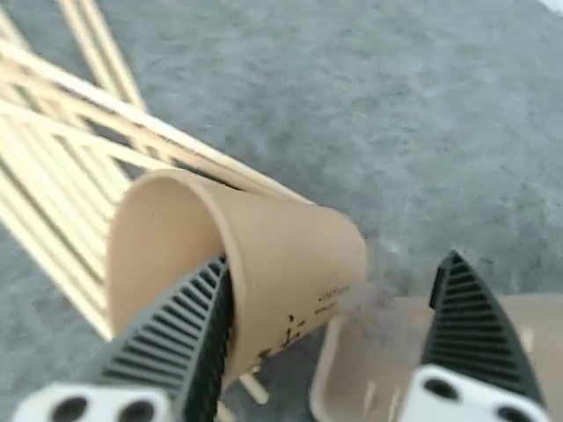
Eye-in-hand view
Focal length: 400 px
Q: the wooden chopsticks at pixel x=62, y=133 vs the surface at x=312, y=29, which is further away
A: the surface at x=312, y=29
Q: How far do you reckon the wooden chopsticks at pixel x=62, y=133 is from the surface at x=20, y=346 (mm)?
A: around 90 mm
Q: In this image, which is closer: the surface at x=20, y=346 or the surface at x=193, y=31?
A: the surface at x=20, y=346
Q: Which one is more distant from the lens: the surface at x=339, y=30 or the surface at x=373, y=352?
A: the surface at x=339, y=30
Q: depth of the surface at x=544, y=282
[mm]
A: around 251 mm
